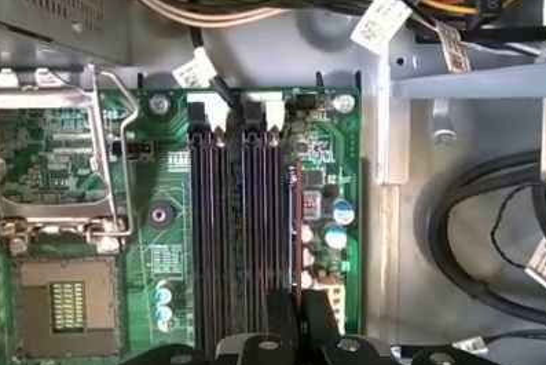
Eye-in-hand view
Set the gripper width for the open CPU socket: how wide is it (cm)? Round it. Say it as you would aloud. four centimetres
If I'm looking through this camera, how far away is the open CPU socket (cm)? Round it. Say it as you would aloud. twenty-two centimetres
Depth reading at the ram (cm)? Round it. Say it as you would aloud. twenty-one centimetres
